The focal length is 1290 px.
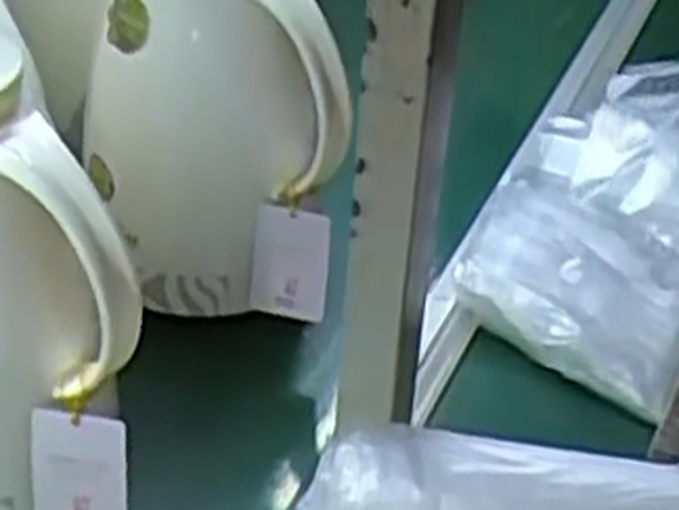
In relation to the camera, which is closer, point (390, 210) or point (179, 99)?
point (390, 210)

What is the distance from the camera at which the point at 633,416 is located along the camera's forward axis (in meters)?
0.821

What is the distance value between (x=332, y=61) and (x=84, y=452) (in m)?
0.264

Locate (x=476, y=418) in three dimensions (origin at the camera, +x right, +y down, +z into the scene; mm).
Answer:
(95, 113, 899)

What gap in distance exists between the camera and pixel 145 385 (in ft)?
2.918

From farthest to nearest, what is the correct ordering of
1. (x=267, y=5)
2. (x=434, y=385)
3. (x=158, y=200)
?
(x=434, y=385)
(x=158, y=200)
(x=267, y=5)

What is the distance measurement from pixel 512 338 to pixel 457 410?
0.084 meters

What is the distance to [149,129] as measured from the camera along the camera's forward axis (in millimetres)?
796

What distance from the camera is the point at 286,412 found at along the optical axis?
87.2 cm

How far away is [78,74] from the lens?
2.834ft

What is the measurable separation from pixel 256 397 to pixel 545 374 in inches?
7.59

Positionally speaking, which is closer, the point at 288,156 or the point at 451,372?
the point at 288,156

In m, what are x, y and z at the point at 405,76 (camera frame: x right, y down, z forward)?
(0.027, -0.073, 0.528)

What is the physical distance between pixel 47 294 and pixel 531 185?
44.9 cm

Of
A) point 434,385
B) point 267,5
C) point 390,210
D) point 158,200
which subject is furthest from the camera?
point 434,385

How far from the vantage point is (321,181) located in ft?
2.558

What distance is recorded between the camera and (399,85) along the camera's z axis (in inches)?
20.88

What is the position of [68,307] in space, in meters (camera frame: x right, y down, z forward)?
(-0.131, 0.025, 0.623)

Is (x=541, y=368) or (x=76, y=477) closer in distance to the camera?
(x=76, y=477)

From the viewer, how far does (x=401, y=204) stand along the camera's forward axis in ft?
1.871

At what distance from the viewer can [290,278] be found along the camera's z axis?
2.669ft

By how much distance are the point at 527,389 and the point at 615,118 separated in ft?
0.924

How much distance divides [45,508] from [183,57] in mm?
276
